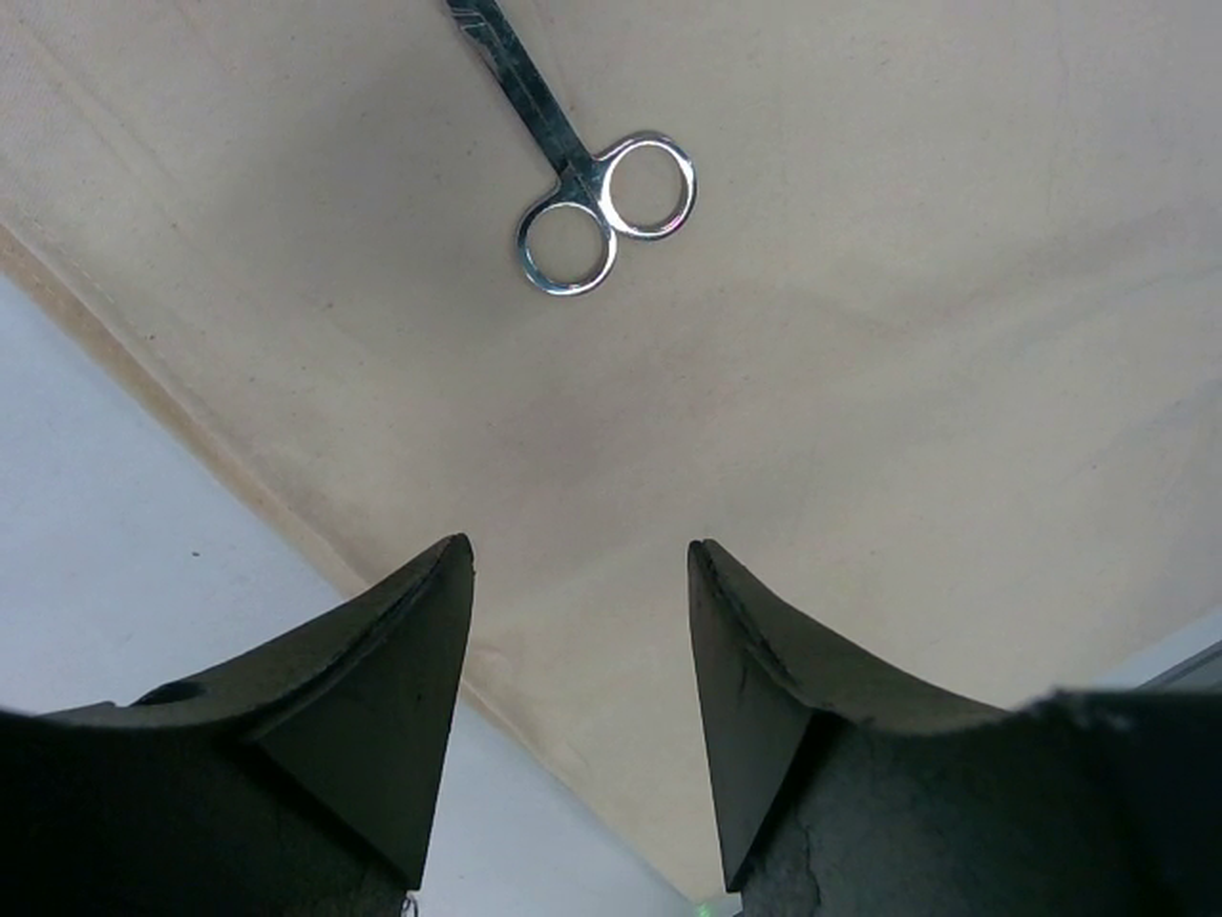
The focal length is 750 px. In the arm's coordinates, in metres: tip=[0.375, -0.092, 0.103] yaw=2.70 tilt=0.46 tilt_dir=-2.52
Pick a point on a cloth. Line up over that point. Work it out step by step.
Cloth: at (913, 371)
Going straight down, the gripper lands at: (525, 392)
Gap right in the image: about 0.130 m
Gap up in the image: about -0.004 m
Image right, in the arm's axes = (cos(yaw), sin(yaw)) = (cos(2.70), sin(2.70)) = (-0.904, 0.427)
Image up, in the arm's axes = (-sin(yaw), cos(yaw)) = (-0.427, -0.904)
Move = gap right * image right + gap up * image up = 0.130 * (-0.904, 0.427) + (-0.004) * (-0.427, -0.904) = (-0.116, 0.059) m
New position = tip + move = (0.375, -0.092) + (-0.116, 0.059) = (0.259, -0.033) m
Length of the move = sqrt((-0.116)^2 + 0.059^2) = 0.130 m
Lined up to begin with (within 0.02 m)? 0.130 >= 0.02, so no
